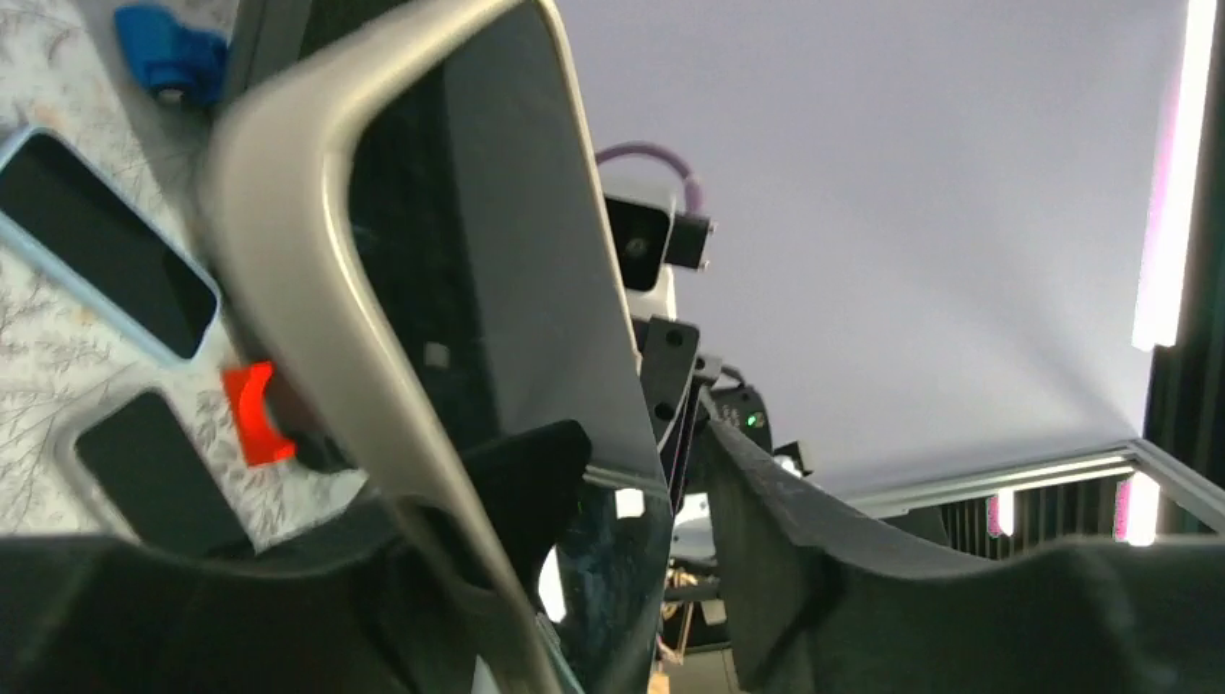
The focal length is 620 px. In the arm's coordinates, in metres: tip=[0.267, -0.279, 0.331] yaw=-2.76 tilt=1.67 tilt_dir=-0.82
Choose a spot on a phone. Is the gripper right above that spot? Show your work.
Phone: at (74, 230)
Where the gripper would land: left of the picture
Gap right in the picture: about -0.064 m, ignoring height (the point only appears right of the landing spot because of the viewpoint)
Gap up in the picture: about 0.226 m
Picture right, in the arm's axes = (cos(yaw), sin(yaw)) = (cos(-2.76), sin(-2.76)) = (-0.928, -0.372)
Picture up, in the arm's axes = (-sin(yaw), cos(yaw)) = (0.372, -0.928)
Move = gap right * picture right + gap up * picture up = -0.064 * (-0.928, -0.372) + 0.226 * (0.372, -0.928) = (0.143, -0.186) m
New position = tip + move = (0.267, -0.279) + (0.143, -0.186) = (0.410, -0.465) m
Distance to move = sqrt(0.143^2 + (-0.186)^2) = 0.235 m
Lined up (within 0.02 m)? 0.235 >= 0.02, so no
